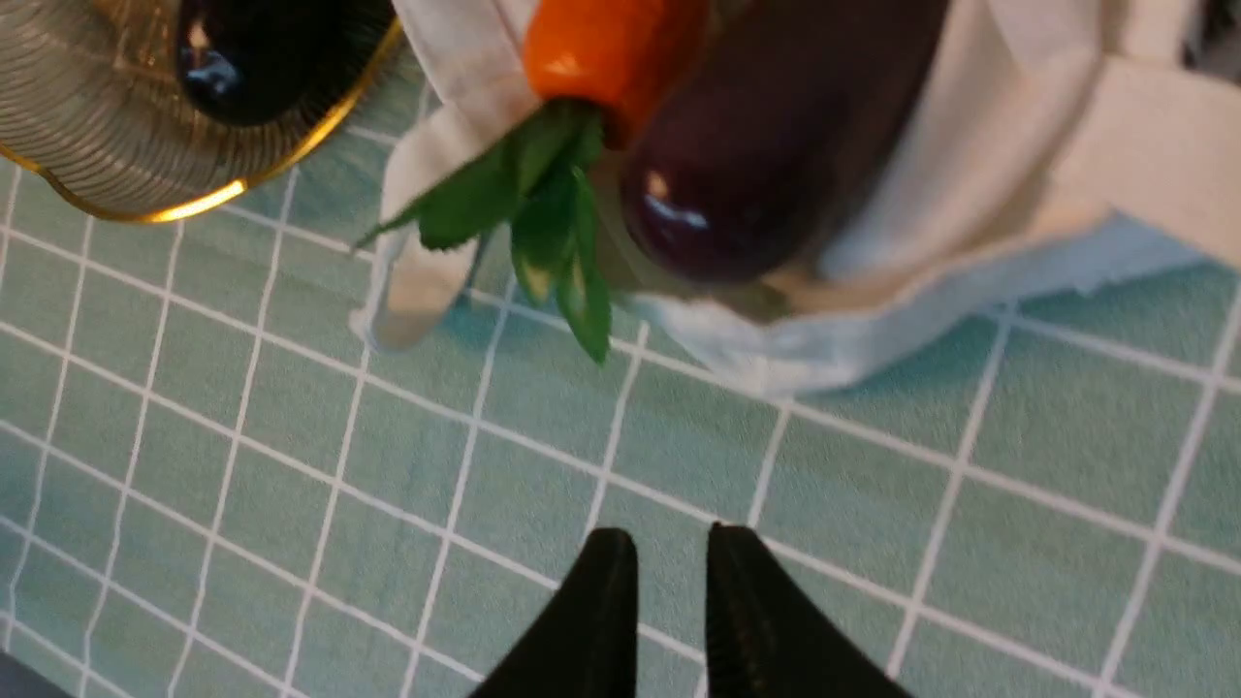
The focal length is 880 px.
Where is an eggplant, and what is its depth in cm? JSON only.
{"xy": [764, 146], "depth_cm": 19.9}
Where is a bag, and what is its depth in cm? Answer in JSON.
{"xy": [1062, 175], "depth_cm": 19.9}
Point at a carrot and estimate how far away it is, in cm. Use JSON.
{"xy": [614, 49], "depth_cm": 22.9}
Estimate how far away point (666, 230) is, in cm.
20.4
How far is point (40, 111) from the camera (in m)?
0.32
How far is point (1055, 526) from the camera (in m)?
0.25
